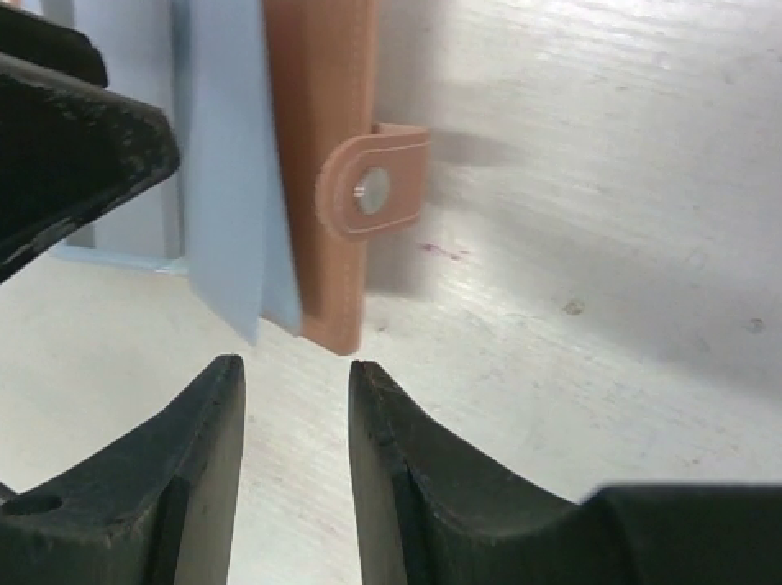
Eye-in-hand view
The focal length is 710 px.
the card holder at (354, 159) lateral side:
right
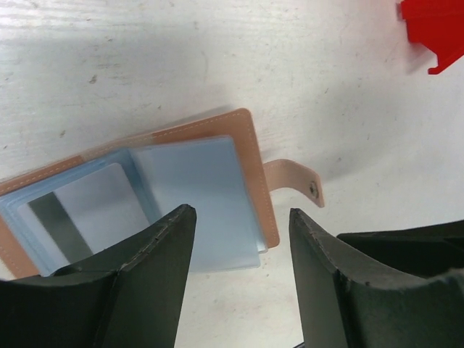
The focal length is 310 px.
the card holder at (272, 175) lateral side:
right
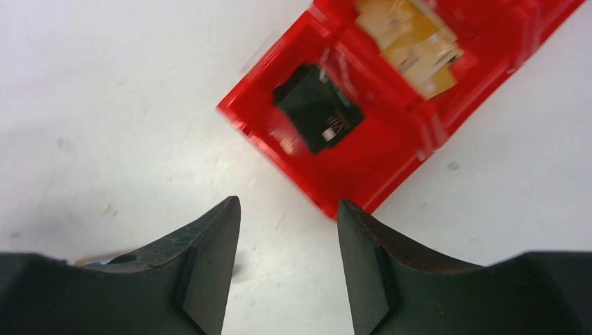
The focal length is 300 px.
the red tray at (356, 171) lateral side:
right
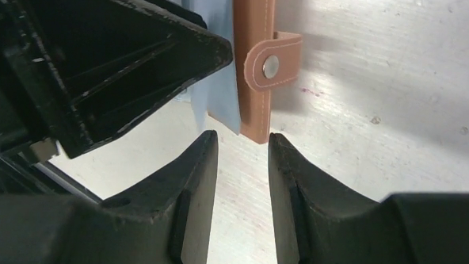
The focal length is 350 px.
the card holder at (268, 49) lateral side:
right
